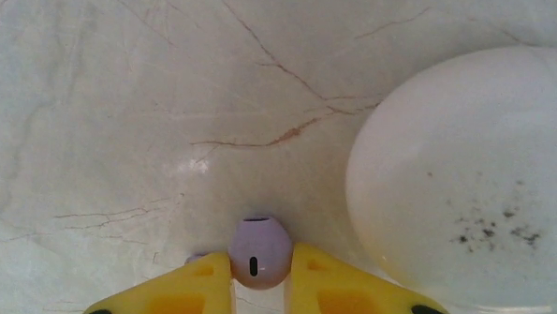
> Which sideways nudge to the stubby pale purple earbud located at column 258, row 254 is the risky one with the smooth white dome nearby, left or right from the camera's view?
Right.
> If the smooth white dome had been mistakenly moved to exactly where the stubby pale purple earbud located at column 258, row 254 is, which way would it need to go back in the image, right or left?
Right.
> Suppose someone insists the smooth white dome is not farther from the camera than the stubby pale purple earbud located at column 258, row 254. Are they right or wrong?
Right.
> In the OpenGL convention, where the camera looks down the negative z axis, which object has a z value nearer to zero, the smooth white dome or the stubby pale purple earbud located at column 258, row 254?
The smooth white dome.
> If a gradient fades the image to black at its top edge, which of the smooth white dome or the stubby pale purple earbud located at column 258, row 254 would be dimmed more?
The smooth white dome.
